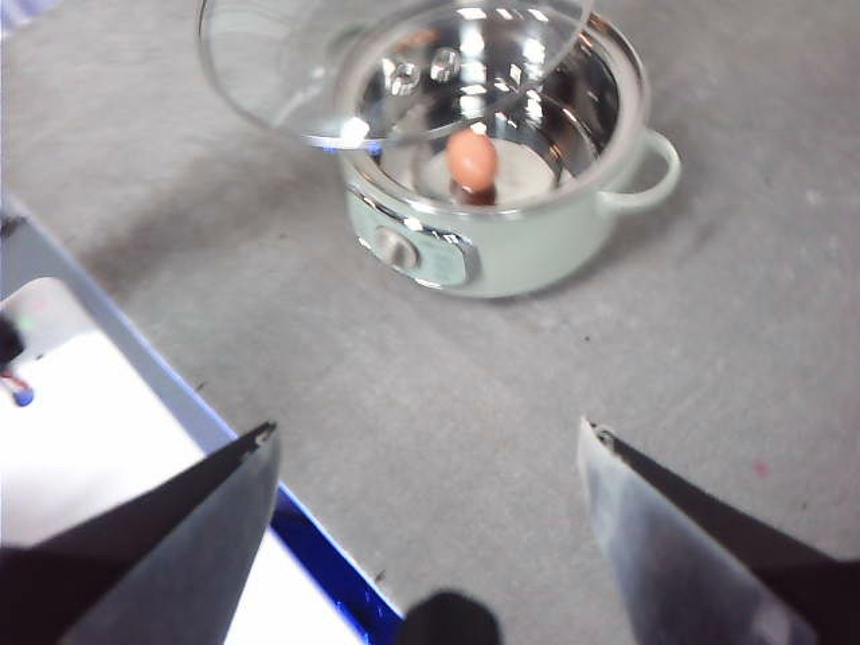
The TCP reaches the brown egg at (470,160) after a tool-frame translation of 1.0 inches right, 0.6 inches up and 15.8 inches forward.
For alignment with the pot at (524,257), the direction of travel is right.
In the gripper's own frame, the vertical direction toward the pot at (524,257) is down.
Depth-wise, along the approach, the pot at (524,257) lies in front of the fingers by 13.2 inches.
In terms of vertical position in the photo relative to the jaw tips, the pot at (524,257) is further up.
